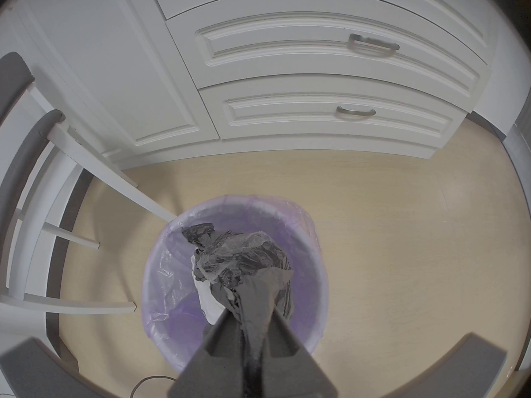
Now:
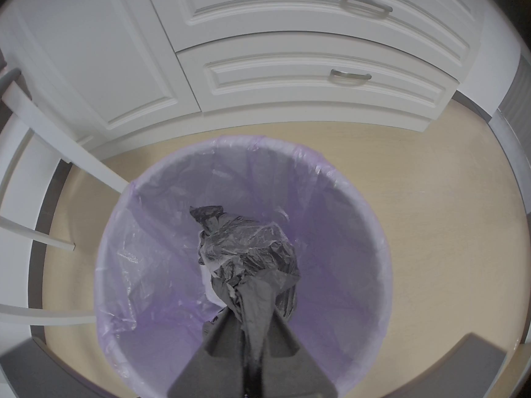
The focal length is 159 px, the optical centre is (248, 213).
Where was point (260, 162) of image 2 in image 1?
[258, 216]
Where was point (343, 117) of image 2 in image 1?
[349, 146]
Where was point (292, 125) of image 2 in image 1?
[300, 154]
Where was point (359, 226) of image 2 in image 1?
[314, 269]
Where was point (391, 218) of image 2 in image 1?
[381, 246]
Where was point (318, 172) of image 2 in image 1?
[293, 231]
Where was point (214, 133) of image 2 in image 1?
[230, 157]
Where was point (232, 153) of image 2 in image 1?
[239, 209]
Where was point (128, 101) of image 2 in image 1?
[155, 125]
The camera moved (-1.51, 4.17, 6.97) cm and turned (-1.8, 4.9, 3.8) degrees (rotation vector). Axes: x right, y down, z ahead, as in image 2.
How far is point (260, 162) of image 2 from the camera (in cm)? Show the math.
Match in image 1: (258, 216)
Lens distortion: small
Corrected for the turn = (258, 216) rotated by (1.8, -4.9, -3.8) degrees = (244, 211)
Shift in y = 211 − 162 = 49 px
Pixels from centre = 211 − 213 = -2 px
Depth = (focal length × move down − pixels from centre × move ahead) / shift = (159 × 4.17 − (-2) × 6.97) / 49 = (663.03 − (-13.94)) / 49 = 676.97 / 49 = 13.8 cm
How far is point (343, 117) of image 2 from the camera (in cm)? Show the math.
Match in image 1: (349, 146)
Lens distortion: too large to triangulate
Depth by eye ≈ 40.1 cm
